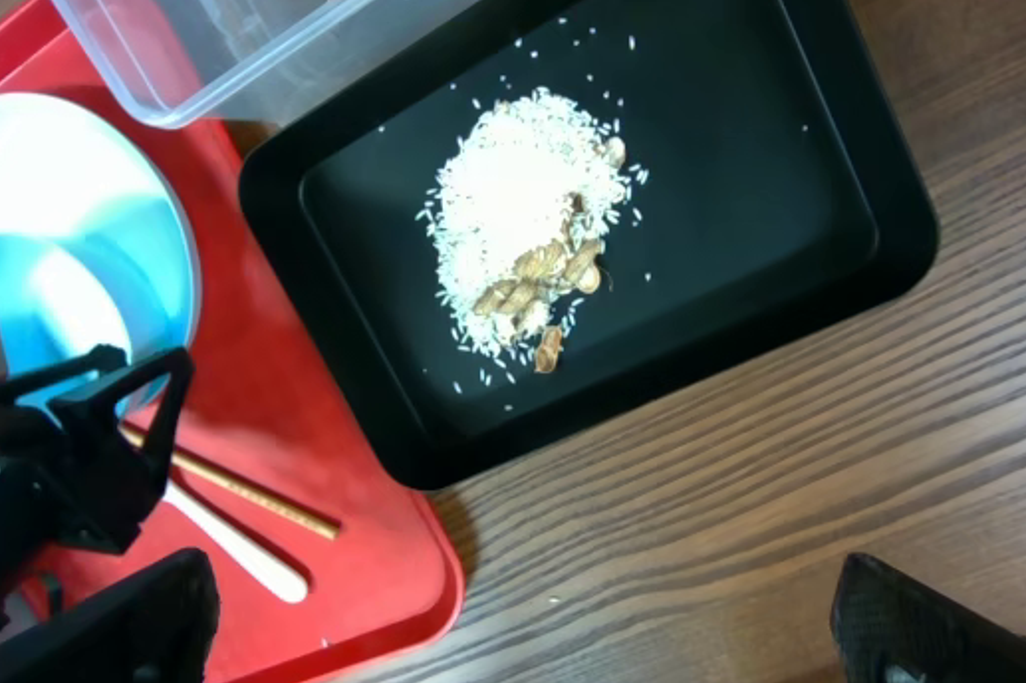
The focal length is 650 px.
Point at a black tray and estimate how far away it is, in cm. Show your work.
Pixel: (782, 239)
Opposite edges: (301, 311), (871, 70)
Apparent span = sqrt((871 - 301)**2 + (311 - 70)**2) = 619 px
True span ~ 26.9 cm
Depth = focal length * true span / apparent span = 650 * 26.9 / 619 = 28.2 cm
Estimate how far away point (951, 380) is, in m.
0.299
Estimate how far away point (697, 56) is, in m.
0.287
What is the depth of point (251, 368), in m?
0.368
